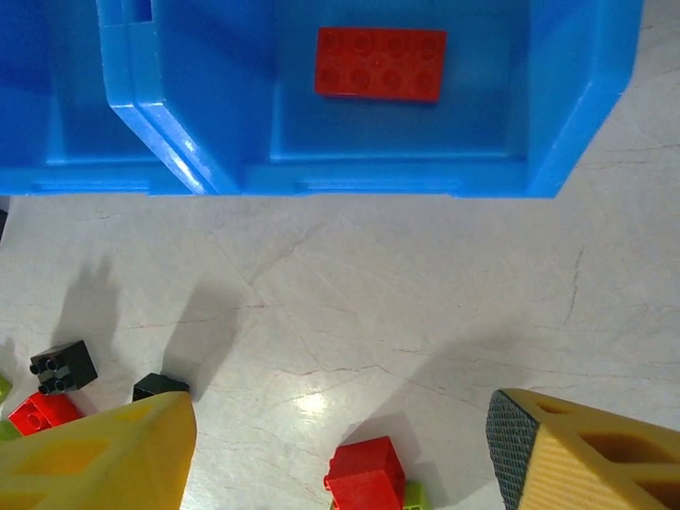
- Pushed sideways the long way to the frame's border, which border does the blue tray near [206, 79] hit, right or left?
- right
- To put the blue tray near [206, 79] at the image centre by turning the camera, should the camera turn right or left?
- left
